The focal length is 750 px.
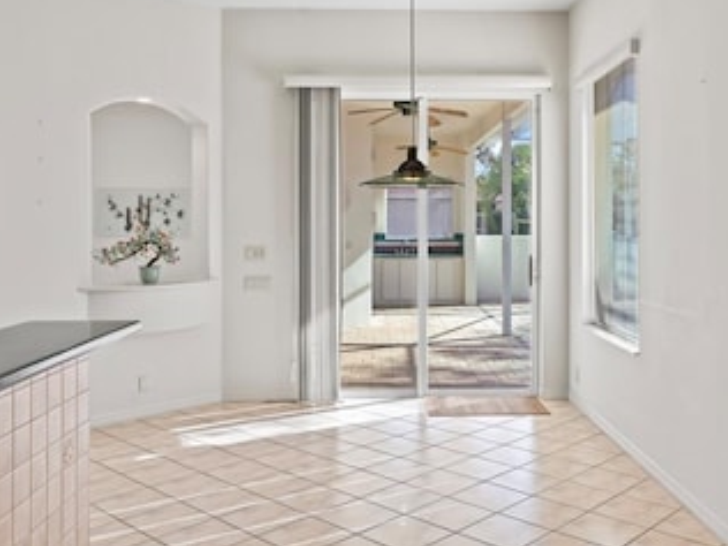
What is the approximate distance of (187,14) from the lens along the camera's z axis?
18.8ft

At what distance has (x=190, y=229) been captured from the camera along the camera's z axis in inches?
239

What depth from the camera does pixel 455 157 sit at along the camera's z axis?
6.88 metres

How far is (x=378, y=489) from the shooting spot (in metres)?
4.12

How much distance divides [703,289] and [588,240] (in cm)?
212

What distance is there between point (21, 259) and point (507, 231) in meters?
3.64

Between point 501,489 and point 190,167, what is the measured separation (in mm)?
3546

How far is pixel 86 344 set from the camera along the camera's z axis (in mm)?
2465

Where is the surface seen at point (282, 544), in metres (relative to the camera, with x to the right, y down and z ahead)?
(-0.35, 1.18, 3.46)

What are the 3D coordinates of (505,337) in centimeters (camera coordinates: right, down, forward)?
(128, 57, 672)

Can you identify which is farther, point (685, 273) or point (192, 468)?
point (192, 468)

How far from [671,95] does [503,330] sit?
335 centimetres

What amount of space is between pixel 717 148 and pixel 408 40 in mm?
3206

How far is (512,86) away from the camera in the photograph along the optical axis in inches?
225

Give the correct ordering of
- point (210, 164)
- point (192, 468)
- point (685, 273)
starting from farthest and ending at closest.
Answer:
1. point (210, 164)
2. point (192, 468)
3. point (685, 273)

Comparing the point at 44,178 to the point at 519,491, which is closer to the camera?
the point at 519,491

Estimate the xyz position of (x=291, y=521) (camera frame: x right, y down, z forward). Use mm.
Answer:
(-331, 1166, 3710)

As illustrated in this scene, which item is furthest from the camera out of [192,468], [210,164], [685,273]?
[210,164]

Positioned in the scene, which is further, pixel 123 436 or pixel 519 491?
pixel 123 436

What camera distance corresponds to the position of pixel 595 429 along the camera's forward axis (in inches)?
203

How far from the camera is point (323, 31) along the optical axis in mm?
5908

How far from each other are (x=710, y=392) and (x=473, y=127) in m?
3.88

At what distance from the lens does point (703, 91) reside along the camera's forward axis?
3321mm
